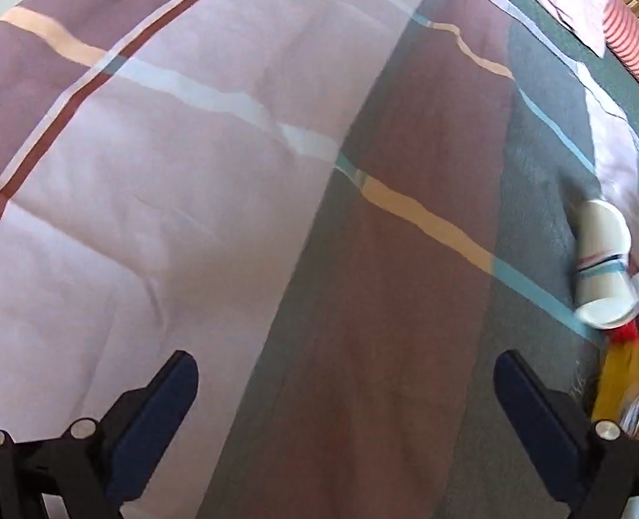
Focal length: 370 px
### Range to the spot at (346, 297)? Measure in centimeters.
Its depth is about 17.4 cm.

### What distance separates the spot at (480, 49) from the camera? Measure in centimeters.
I'd say 29.1 cm.

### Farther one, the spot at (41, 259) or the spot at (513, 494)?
I think the spot at (513, 494).

